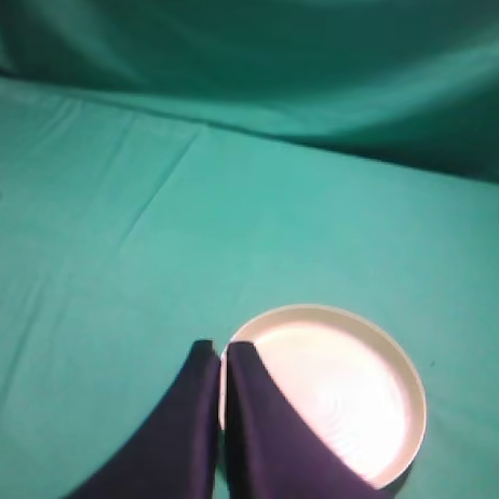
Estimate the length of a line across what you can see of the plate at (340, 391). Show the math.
True size ≈ 18.0 cm
Opposite edges: (282, 307), (416, 455)
Apparent size = √((416 - 282)² + (455 - 307)²) = 200 px
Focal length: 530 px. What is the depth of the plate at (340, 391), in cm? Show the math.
Distance from the camera = focal length · true size / apparent size = 530 · 18.0 / 200 = 47.7 cm
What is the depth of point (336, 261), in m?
0.638
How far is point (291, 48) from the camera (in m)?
0.768
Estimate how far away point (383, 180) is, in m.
0.755
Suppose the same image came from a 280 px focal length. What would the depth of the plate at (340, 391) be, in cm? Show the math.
Distance from the camera = focal length · true size / apparent size = 280 · 18.0 / 200 = 25.2 cm
